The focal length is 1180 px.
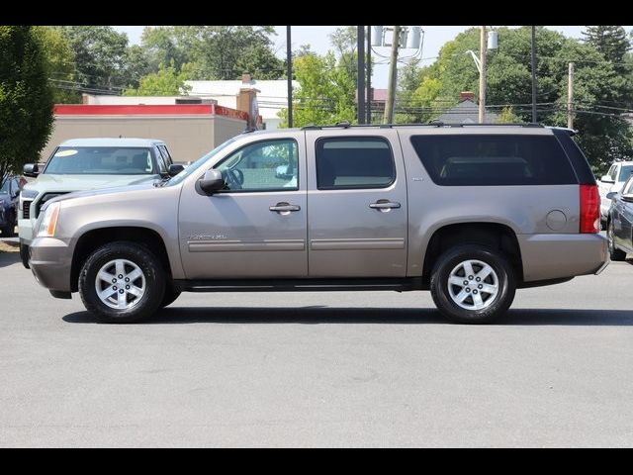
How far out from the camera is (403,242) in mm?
11547

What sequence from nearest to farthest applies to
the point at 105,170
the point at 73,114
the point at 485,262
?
1. the point at 485,262
2. the point at 105,170
3. the point at 73,114

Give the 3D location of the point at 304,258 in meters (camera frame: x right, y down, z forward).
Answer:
(-0.12, 0.21, 11.56)

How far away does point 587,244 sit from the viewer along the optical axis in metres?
11.6

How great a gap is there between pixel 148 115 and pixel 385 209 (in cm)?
5002

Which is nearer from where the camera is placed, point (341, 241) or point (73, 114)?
point (341, 241)

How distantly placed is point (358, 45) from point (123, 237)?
67.7 ft

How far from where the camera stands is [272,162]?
39.0ft

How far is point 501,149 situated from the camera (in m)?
11.7

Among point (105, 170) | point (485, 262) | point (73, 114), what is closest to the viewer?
point (485, 262)

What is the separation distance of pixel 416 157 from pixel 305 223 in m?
1.28

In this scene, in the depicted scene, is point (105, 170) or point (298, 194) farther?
point (105, 170)

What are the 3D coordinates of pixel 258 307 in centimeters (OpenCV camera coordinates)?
(-64, 78, 1314)

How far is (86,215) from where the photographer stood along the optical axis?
459 inches

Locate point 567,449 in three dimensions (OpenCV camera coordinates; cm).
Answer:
(137, 116, 642)

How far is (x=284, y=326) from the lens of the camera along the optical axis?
453 inches

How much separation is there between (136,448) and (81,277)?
538cm

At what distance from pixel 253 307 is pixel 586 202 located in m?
3.86

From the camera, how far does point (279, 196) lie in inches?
457

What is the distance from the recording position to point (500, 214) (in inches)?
455

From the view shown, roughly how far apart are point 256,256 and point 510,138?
278 cm

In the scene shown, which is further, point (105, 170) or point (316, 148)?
point (105, 170)

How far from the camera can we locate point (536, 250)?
11570mm
